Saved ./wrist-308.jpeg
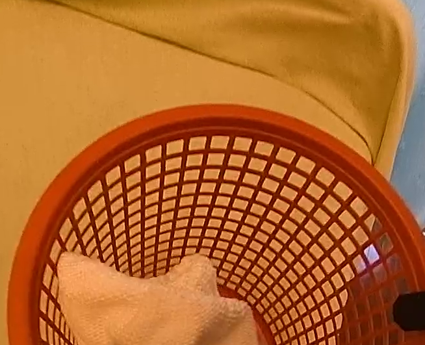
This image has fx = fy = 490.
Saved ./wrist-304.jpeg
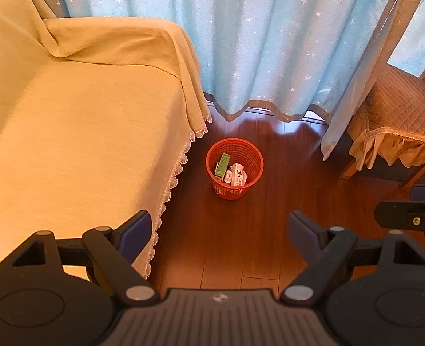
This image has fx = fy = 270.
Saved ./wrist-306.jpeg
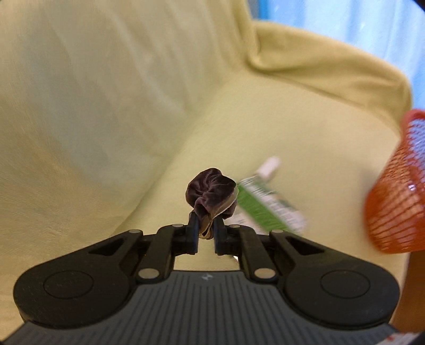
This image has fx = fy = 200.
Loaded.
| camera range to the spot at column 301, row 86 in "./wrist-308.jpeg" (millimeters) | 623 |
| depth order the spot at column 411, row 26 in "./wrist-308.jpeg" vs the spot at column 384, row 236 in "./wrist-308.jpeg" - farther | spot at column 411, row 26 in "./wrist-308.jpeg" |
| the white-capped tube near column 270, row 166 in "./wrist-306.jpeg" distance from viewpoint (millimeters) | 320 |
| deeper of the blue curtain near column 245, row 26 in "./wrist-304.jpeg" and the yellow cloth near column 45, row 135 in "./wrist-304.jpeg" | blue curtain |
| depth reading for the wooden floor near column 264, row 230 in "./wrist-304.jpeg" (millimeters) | 1075 |
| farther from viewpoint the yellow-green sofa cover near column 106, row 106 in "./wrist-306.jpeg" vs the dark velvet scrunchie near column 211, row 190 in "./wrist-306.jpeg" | yellow-green sofa cover |
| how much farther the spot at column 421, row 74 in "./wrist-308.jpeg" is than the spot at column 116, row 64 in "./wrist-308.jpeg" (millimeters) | 172 |
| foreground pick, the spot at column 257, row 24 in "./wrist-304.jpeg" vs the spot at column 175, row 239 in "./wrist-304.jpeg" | spot at column 257, row 24 in "./wrist-304.jpeg" |
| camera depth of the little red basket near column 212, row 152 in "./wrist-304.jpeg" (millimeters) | 1031 |
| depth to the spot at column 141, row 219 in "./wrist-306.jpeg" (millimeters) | 311 |
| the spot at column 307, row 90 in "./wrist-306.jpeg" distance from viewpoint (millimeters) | 483 |
